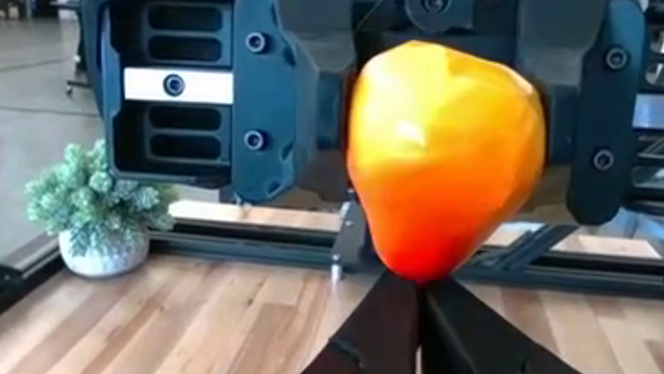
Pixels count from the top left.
Question: Report the depth value at the point at (x=198, y=231).
Answer: About 75.5 cm

Question: How much more depth does the point at (x=180, y=229) have than the point at (x=605, y=334)?
Answer: About 18.2 cm

Question: Work out how far the point at (x=452, y=26) is from the camera's viewpoint.
Answer: About 17.0 cm

Question: What distance separates the point at (x=289, y=138) from the camera?
Answer: About 15.6 cm

Question: The point at (x=655, y=91) vs the point at (x=352, y=327), which is nearer the lens?
Answer: The point at (x=352, y=327)

